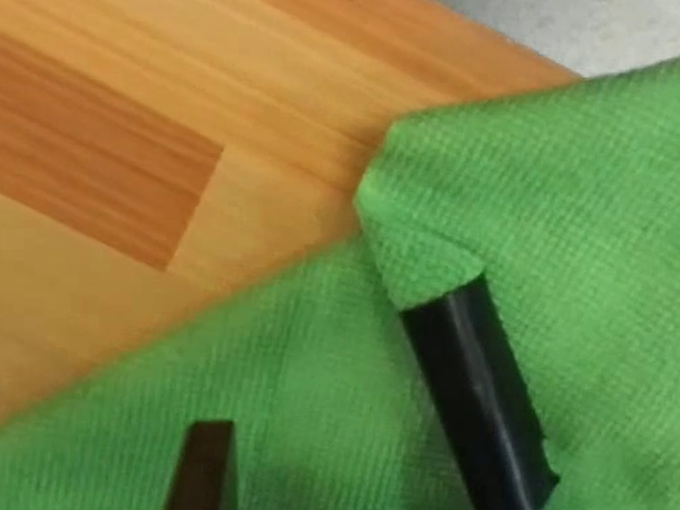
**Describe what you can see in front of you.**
A green, ribbed-looking fabric covers much of the view, lying over a wooden surface with lighter and darker brown sections. A shiny black strip rests against the fabric near a fold, and a smaller dark object pokes in at the bottom edge. A patch of grey shows in the top right corner.

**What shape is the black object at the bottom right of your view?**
Long and narrow, like a strip

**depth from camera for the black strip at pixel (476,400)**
200 mm.

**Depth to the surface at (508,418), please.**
201 mm.

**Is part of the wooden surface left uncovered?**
Yes, bare wood can be seen in the upper left.

